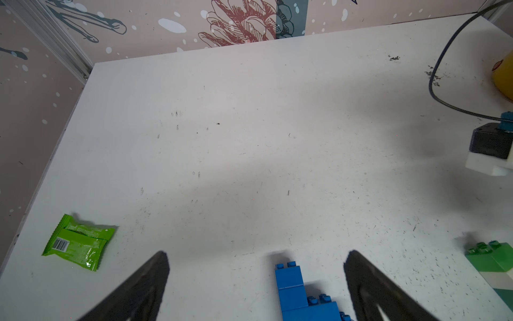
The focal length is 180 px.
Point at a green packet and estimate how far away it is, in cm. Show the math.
Position in the image: (77, 242)
Endpoints: (52, 233), (102, 249)
Size in pixels = sqrt((102 - 52)**2 + (249 - 233)**2) = 52 px
True size ~ 8.0 cm
Depth = focal length * true size / size in pixels = 180 * 8.0 / 52 = 27.7 cm
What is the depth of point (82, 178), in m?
0.325
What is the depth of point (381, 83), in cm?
41.0
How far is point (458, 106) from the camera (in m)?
0.371
